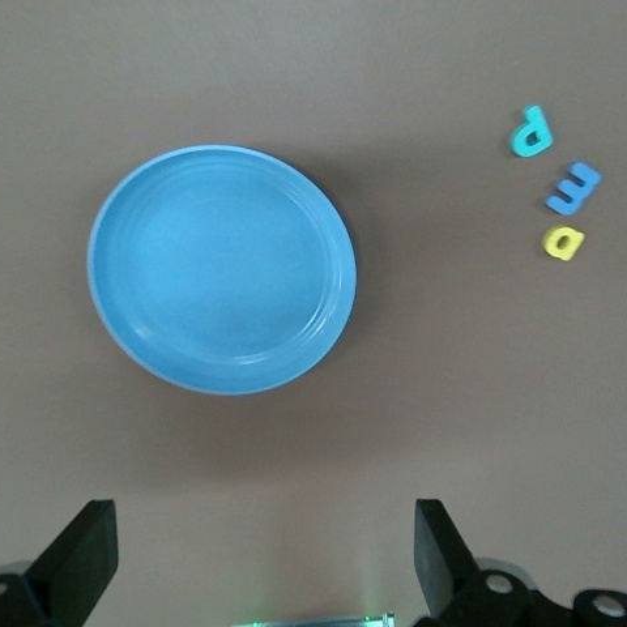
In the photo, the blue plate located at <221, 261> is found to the left of the gripper.
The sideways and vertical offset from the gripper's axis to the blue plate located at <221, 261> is 5.0 centimetres left and 8.6 centimetres up.
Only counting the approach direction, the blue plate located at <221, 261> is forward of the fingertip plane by 23.6 centimetres.
